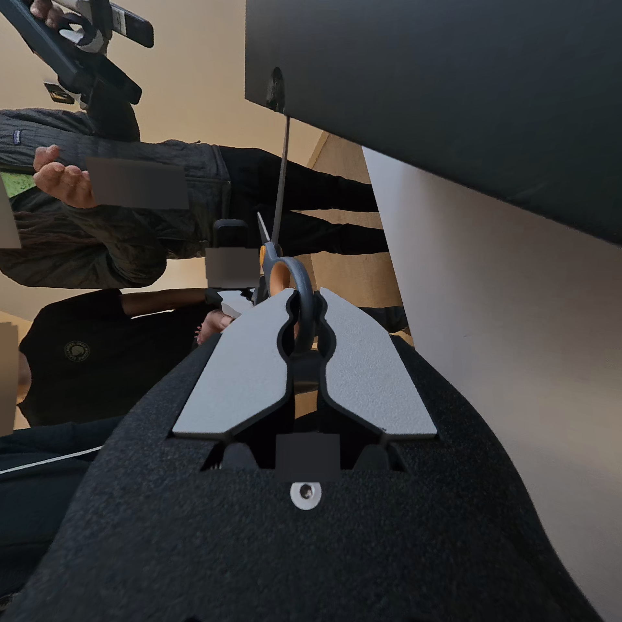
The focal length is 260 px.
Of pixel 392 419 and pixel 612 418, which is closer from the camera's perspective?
pixel 392 419

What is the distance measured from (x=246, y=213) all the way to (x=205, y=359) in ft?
2.787

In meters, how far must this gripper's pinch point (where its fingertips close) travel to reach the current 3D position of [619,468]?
0.268

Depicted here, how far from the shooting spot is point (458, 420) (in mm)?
67

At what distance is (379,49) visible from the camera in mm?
87

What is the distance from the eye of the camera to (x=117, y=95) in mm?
642

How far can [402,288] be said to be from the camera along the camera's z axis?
1.261 feet

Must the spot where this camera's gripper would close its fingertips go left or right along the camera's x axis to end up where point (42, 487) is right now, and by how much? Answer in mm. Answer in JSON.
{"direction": "left", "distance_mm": 317}

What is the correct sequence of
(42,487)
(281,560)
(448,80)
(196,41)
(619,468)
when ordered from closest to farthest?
(281,560) → (448,80) → (619,468) → (42,487) → (196,41)

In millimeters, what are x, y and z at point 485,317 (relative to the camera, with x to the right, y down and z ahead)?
(184, 7, 276)

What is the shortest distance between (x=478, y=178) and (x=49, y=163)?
655mm

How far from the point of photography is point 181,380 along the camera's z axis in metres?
0.075

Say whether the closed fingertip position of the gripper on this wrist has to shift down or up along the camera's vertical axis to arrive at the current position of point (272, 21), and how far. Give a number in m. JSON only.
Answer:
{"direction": "up", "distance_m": 0.181}

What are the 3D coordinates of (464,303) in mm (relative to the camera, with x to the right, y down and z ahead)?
(174, -8, 296)

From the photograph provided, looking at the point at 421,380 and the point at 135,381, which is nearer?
the point at 421,380

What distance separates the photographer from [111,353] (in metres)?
0.811

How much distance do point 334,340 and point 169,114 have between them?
6.806 ft

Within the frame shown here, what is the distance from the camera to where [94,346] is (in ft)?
2.615

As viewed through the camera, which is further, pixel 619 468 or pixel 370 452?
pixel 619 468

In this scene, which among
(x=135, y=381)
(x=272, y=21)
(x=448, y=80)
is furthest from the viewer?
(x=135, y=381)

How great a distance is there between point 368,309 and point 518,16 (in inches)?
46.14

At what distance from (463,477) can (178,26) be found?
192.4cm

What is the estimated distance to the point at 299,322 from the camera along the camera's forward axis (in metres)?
0.129

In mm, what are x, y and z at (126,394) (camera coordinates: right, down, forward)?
(-566, 257, 801)

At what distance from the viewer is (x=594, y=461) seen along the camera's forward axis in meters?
0.206

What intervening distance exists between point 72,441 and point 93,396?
43.6 cm

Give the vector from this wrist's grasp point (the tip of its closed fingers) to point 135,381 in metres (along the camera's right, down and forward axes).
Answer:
(-0.545, 0.230, 0.672)
